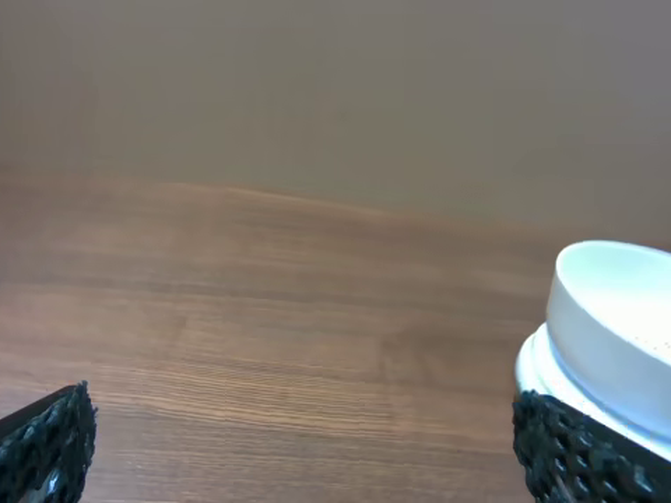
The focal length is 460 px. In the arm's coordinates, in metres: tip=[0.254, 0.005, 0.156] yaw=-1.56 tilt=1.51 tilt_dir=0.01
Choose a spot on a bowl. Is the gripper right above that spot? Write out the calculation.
Bowl: pixel (654, 319)
Going straight down, the gripper lands: below the picture
Offset right in the picture ≈ 0.292 m
Offset up in the picture ≈ 0.227 m
Picture right, in the arm's axes = (cos(yaw), sin(yaw)) = (cos(-1.56), sin(-1.56)) = (0.011, -1.000)
Picture up, in the arm's axes = (-sin(yaw), cos(yaw)) = (1.000, 0.011)
Move = offset right × picture right + offset up × picture up = 0.292 × (0.011, -1.000) + 0.227 × (1.000, 0.011) = (0.230, -0.290) m
Target = tip + move = (0.254, 0.005) + (0.230, -0.290) = (0.484, -0.285) m
Distance to move = √(0.230² + (-0.290)²) = 0.370 m
Lined up (within 0.02 m)? 0.370 ≥ 0.02, so no
